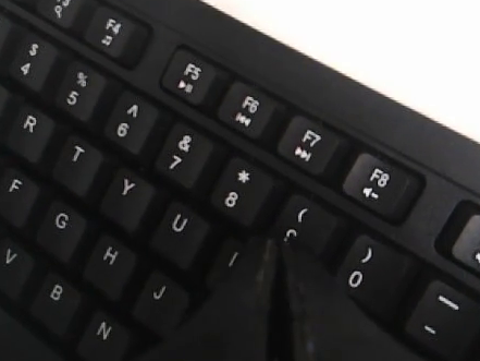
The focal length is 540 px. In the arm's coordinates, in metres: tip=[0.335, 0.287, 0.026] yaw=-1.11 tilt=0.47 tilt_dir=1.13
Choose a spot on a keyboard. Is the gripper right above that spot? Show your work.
Keyboard: pixel (118, 132)
Going straight down, the gripper lands at: (296, 287)
Error right in the picture ~ -0.054 m
Error up in the picture ~ 0.039 m
Picture right, in the arm's axes = (cos(yaw), sin(yaw)) = (cos(-1.11), sin(-1.11)) = (0.445, -0.896)
Picture up, in the arm's axes = (-sin(yaw), cos(yaw)) = (0.896, 0.445)
Move = error right * picture right + error up * picture up = -0.054 * (0.445, -0.896) + 0.039 * (0.896, 0.445) = (0.011, 0.066) m
Target = tip + move = (0.335, 0.287) + (0.011, 0.066) = (0.346, 0.353) m
Length of the move = sqrt(0.011**2 + 0.066**2) = 0.067 m
Lined up (within 0.02 m)? 0.067 >= 0.02, so no
